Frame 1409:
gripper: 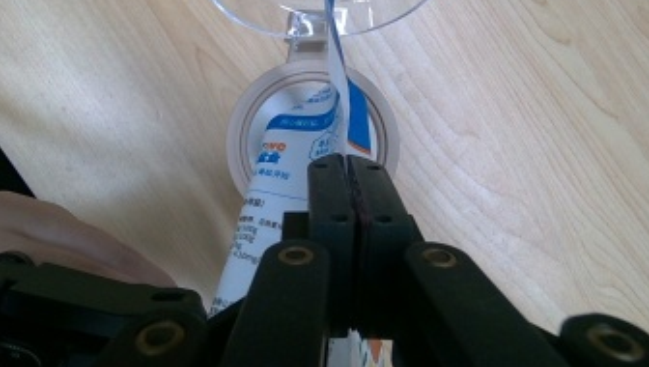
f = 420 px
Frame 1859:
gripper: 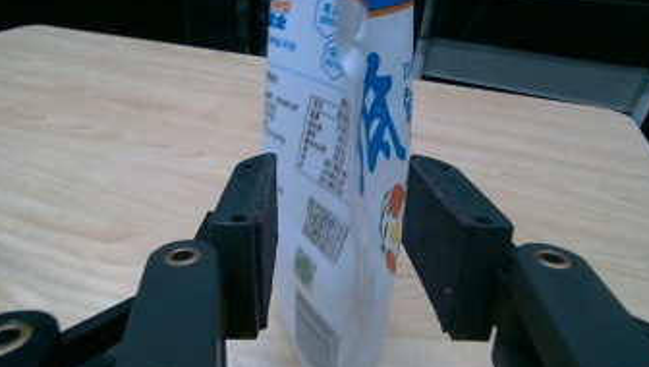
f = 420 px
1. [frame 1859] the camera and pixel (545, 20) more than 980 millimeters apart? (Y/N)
Y
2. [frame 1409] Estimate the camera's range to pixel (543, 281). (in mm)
306 millimeters
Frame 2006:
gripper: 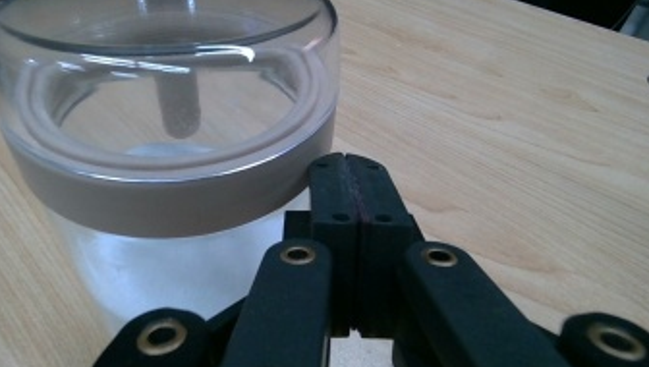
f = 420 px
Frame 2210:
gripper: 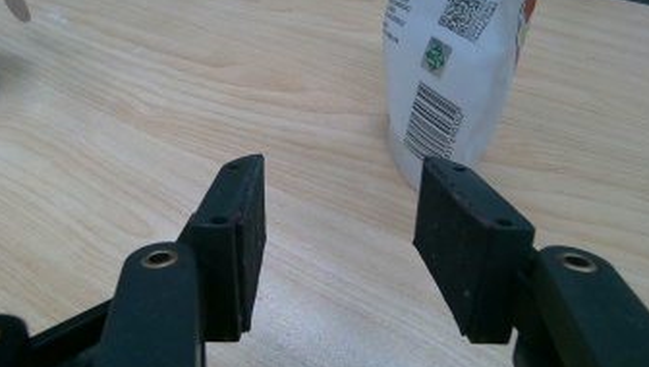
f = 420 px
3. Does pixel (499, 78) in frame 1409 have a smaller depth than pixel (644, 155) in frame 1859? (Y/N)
Y
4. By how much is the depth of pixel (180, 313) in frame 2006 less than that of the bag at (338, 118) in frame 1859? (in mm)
47 millimeters
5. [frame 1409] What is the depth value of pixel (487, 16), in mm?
295 millimeters
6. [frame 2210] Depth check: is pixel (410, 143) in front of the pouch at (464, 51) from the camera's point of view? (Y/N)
N
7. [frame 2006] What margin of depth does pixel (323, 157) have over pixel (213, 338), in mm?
56 millimeters
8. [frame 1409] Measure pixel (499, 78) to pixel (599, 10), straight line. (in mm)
91 millimeters
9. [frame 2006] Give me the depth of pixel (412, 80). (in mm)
298 millimeters
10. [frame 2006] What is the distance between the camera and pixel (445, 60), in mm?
327 millimeters
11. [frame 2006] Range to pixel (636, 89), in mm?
322 millimeters
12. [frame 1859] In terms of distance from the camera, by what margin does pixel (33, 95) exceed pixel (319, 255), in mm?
273 millimeters
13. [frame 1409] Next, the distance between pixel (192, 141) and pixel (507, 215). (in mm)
223 millimeters
